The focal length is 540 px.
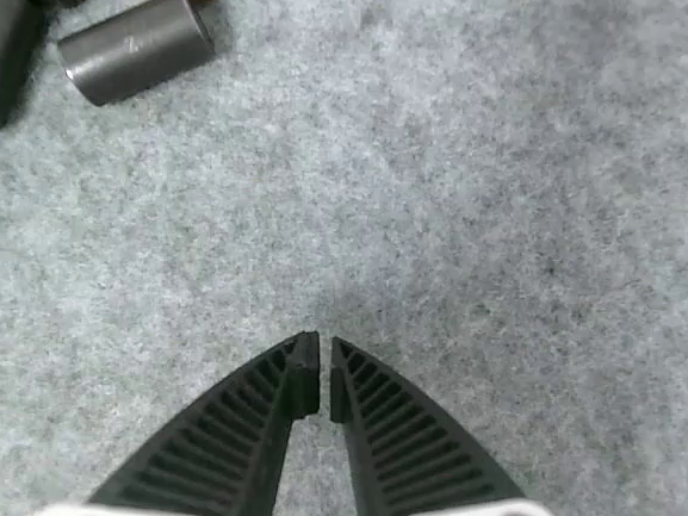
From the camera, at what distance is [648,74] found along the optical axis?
13.9cm

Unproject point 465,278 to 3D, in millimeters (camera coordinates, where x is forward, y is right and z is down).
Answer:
(137, 31, 5)

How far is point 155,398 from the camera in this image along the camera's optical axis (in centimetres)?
13.8

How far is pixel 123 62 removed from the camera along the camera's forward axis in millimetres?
135

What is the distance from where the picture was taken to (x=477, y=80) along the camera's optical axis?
0.464ft

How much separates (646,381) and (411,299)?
0.06m

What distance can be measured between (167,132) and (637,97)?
0.12 m

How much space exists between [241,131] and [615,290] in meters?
0.10

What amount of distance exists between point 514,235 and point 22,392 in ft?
0.43

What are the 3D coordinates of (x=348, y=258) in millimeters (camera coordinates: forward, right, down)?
(139, 1, 0)

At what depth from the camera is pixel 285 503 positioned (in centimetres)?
13.4

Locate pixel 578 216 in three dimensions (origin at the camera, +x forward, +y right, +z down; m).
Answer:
(0.137, 0.060, -0.011)

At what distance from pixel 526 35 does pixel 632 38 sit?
2.8 centimetres

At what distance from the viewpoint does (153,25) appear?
0.13 metres

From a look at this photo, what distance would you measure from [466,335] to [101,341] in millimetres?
94

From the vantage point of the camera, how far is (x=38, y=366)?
14.1 centimetres

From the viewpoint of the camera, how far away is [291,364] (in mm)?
113

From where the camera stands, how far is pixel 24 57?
0.477 ft
